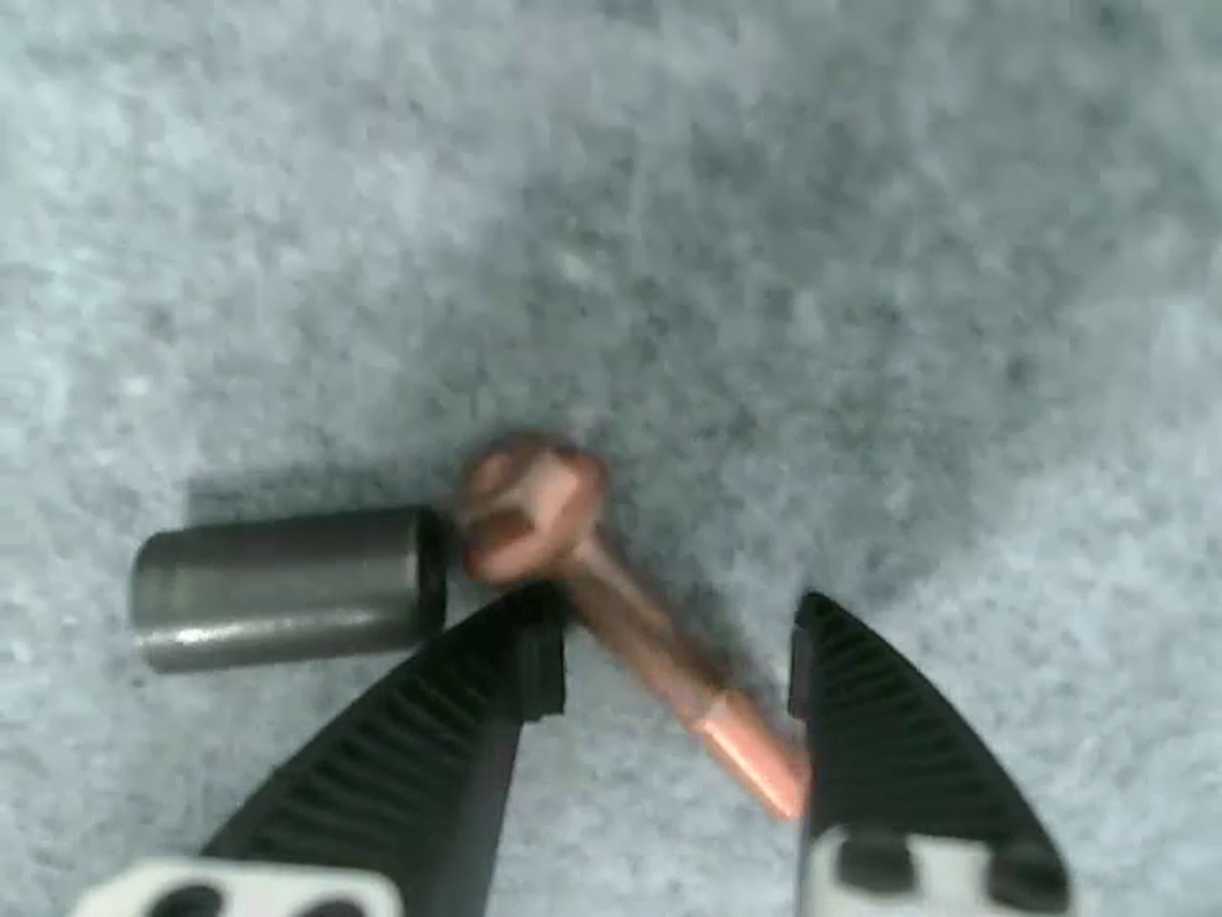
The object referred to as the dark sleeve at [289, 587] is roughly 4.0 cm long.
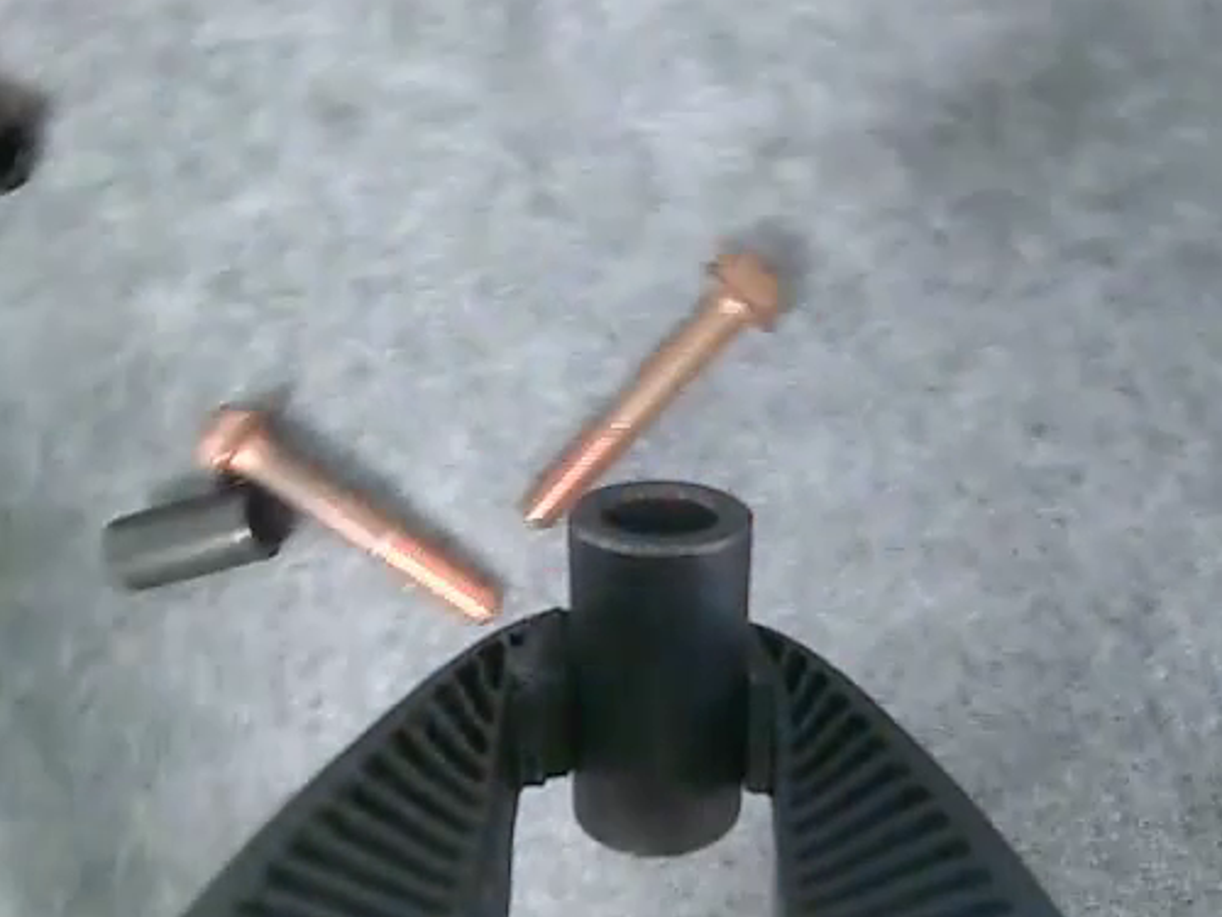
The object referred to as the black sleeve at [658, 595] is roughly 4.0 cm long.
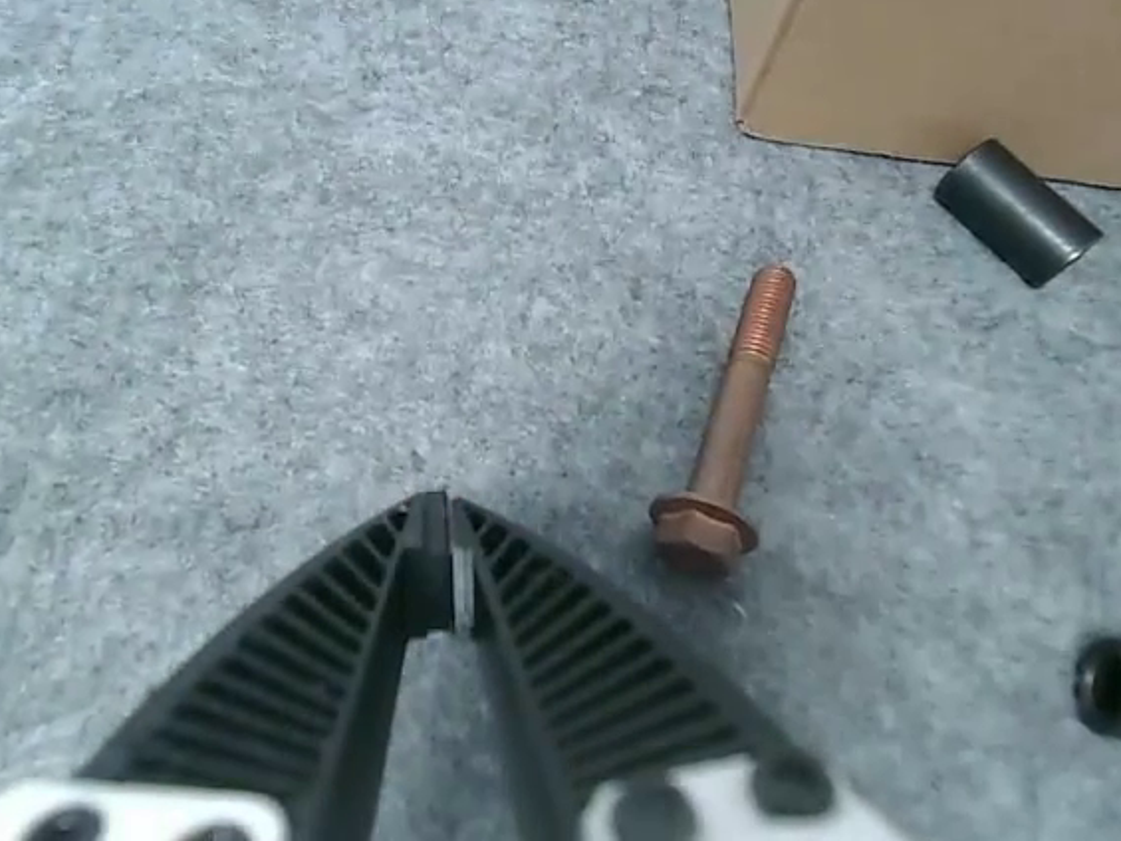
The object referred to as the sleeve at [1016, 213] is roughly 3.4 cm long.
